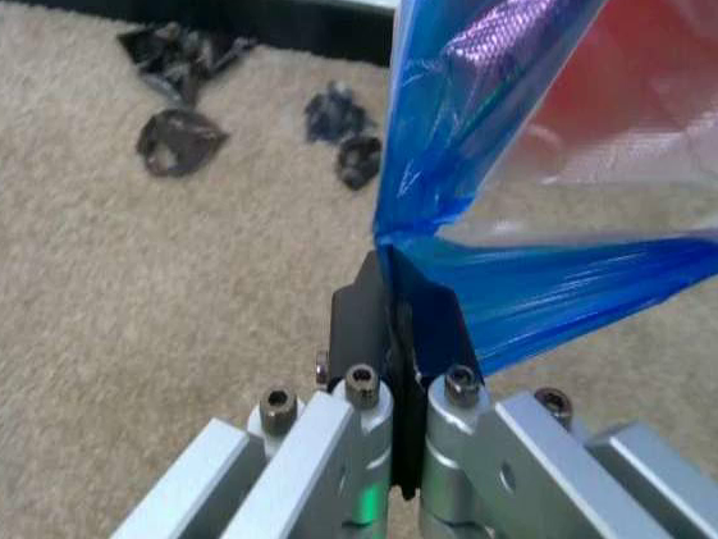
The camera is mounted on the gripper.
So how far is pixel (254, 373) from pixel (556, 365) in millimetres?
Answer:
239
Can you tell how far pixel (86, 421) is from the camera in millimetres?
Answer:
254
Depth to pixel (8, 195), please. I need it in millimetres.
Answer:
316
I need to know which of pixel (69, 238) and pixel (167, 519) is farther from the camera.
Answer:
pixel (69, 238)
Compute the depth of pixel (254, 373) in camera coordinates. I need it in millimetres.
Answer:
288
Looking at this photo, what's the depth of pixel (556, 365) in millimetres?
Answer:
338
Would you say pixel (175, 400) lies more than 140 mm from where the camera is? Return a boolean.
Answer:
True
